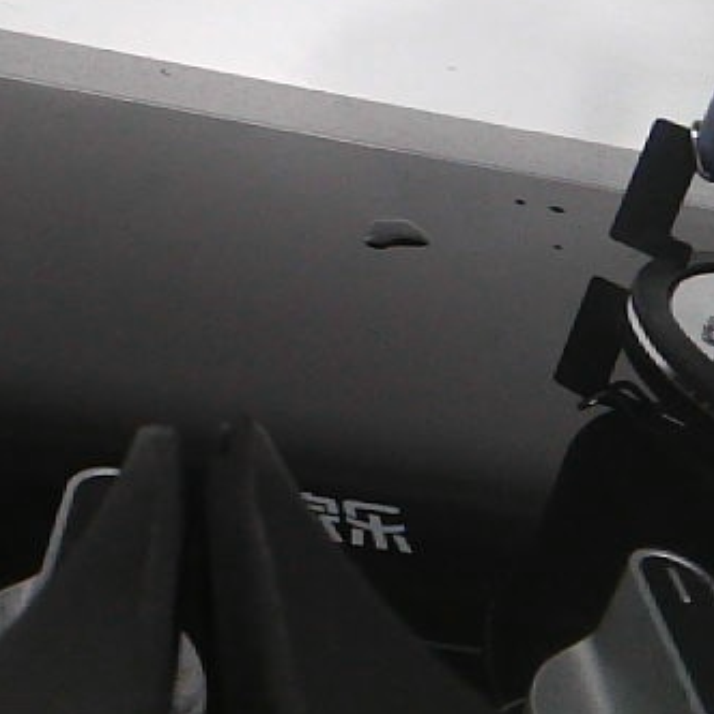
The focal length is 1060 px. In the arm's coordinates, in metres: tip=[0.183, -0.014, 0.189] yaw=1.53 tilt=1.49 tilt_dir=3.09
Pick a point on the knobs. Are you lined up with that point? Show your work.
Knobs: at (663, 674)
Where the gripper would land if lowered straight down: below the image
Gap right in the image ≈ 0.077 m
Gap up in the image ≈ 0.023 m
Image right, in the arm's axes = (cos(yaw), sin(yaw)) = (cos(1.53), sin(1.53)) = (0.041, 0.999)
Image up, in the arm's axes = (-sin(yaw), cos(yaw)) = (-0.999, 0.041)
Move = gap right · image right + gap up · image up = 0.077 · (0.041, 0.999) + 0.023 · (-0.999, 0.041) = (-0.020, 0.078) m
Goal = tip + move = (0.183, -0.014) + (-0.020, 0.078) = (0.163, 0.064) m
Length of the move = √((-0.020)² + 0.078²) = 0.081 m
Lined up (within 0.02 m)? 0.081 ≥ 0.02, so no
